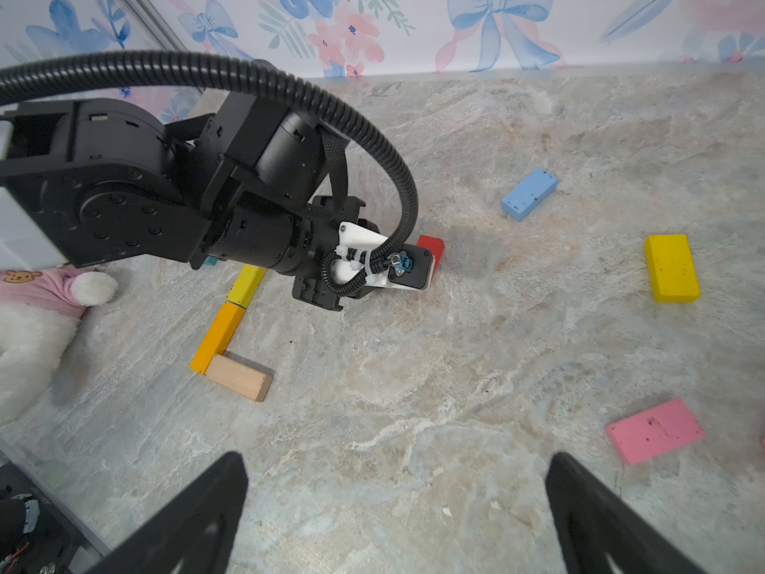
Q1. To crop the pink wooden block located at column 656, row 431 out of the photo while keeping the yellow block located at column 675, row 285, which edge should you trim from: bottom or top?
A1. bottom

Q2. For someone being photographed and looking back at this camera, is the pink wooden block located at column 656, row 431 on their right or left?
A2. left

